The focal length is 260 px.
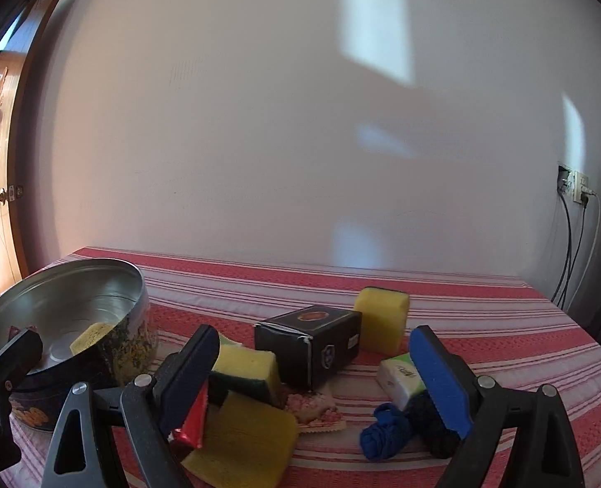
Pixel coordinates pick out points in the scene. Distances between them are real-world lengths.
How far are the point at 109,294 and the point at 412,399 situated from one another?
15.91 inches

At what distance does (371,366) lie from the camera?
0.224 meters

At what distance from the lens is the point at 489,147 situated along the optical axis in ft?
1.199

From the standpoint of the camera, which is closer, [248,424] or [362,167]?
[248,424]

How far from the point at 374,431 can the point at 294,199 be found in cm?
39.0

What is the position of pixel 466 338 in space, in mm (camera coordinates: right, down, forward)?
(208, 117, 255)

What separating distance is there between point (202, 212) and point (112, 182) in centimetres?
30.2

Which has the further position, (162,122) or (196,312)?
(162,122)

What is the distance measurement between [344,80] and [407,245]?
321 millimetres

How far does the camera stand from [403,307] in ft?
0.716

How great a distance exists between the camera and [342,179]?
43.2cm

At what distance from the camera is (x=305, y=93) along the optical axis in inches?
15.42

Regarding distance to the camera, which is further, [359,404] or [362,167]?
[362,167]

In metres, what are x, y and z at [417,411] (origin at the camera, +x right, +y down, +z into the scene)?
(0.087, 0.126, 0.146)

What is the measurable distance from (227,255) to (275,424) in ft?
1.349

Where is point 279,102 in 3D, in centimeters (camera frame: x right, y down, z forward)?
(-3.9, -25.1, 40.3)

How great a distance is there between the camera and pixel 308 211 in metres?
0.459

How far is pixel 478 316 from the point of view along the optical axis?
0.300 metres

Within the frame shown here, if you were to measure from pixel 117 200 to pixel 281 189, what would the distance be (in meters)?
0.438

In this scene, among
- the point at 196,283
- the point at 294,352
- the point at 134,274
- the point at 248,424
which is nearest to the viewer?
the point at 248,424

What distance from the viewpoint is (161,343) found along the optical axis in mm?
240

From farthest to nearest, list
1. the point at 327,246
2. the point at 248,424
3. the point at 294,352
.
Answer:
the point at 327,246
the point at 294,352
the point at 248,424

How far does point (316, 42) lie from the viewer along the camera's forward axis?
0.354 metres
